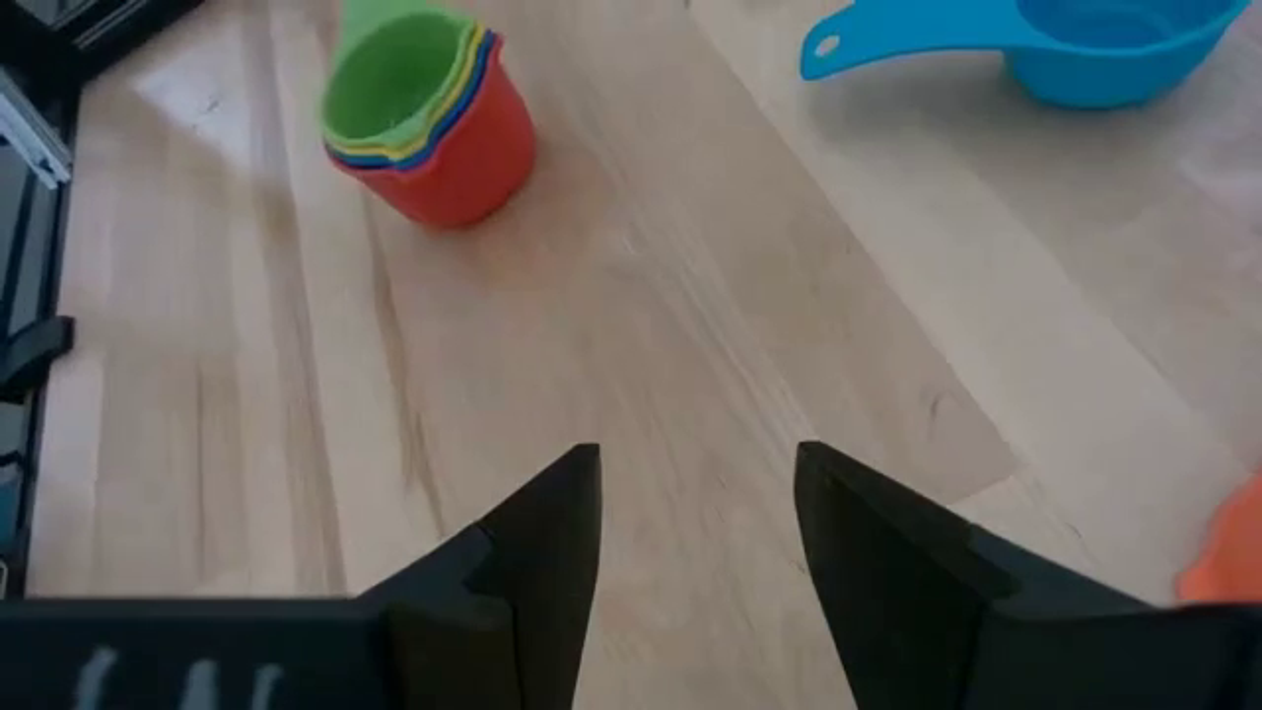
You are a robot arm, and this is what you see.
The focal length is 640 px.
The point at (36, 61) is 3.0 cm above the table.
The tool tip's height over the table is 10.5 cm.
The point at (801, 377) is 0.0 cm above the table.
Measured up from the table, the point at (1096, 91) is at 1.7 cm.
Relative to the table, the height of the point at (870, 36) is 2.8 cm.
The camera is 21.0 cm above the table.
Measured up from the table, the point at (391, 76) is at 5.0 cm.
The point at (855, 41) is 2.6 cm above the table.
